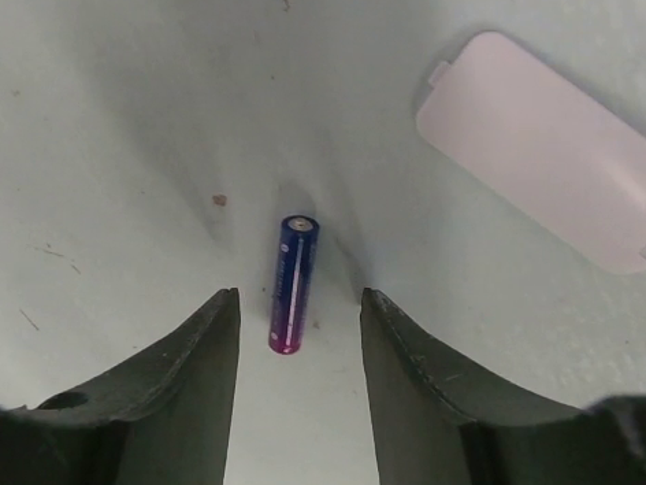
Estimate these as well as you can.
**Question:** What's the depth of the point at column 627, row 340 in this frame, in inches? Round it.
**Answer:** The depth is 5 in.

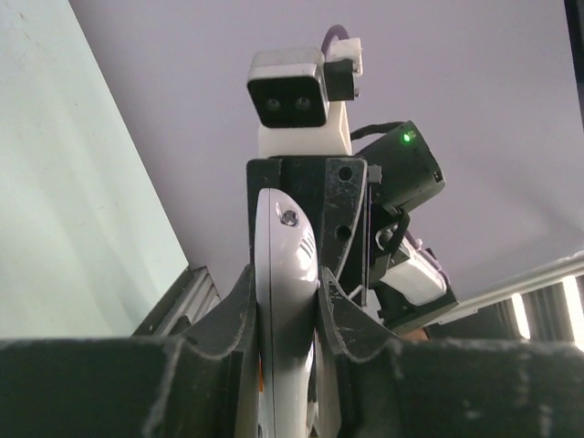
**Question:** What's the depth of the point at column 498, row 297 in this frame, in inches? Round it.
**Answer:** The depth is 32 in.

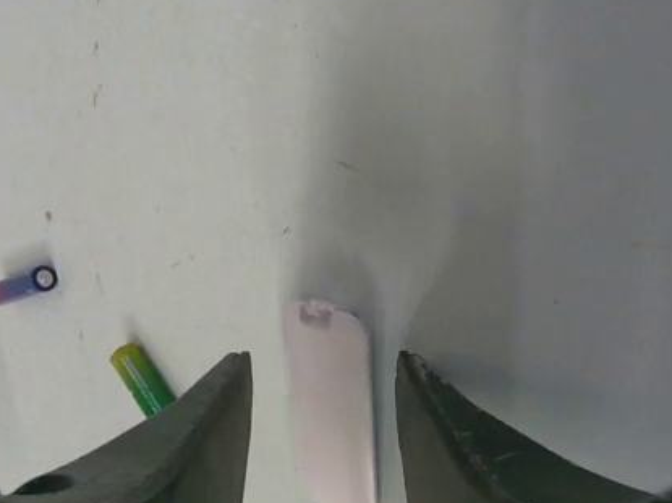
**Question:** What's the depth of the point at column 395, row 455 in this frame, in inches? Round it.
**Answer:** The depth is 6 in.

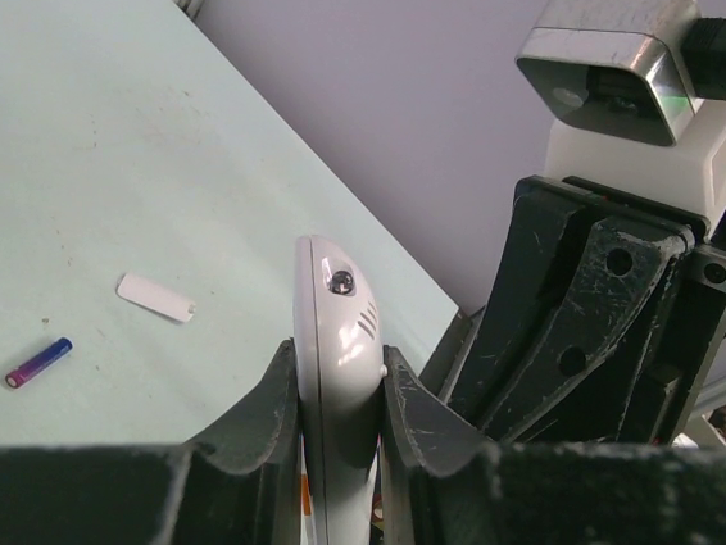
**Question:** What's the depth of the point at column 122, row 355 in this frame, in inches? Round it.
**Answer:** The depth is 14 in.

